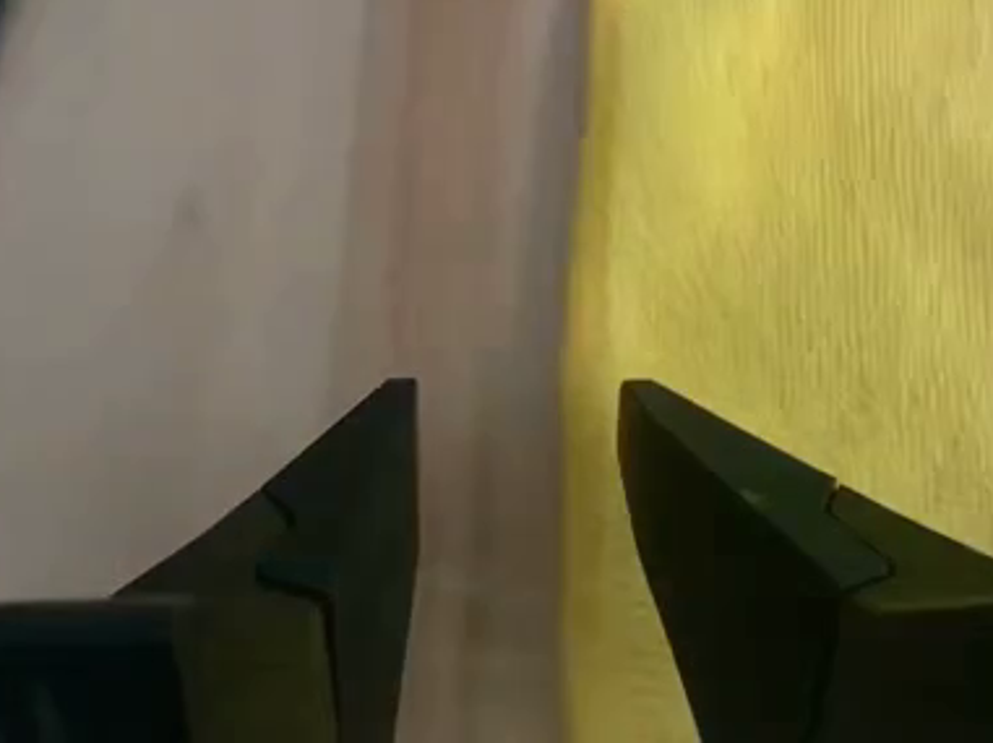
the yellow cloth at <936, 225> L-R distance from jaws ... Right: 65 mm.
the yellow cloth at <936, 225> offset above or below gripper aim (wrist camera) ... Up: 16 mm.
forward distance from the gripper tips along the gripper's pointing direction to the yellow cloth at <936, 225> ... 32 mm.
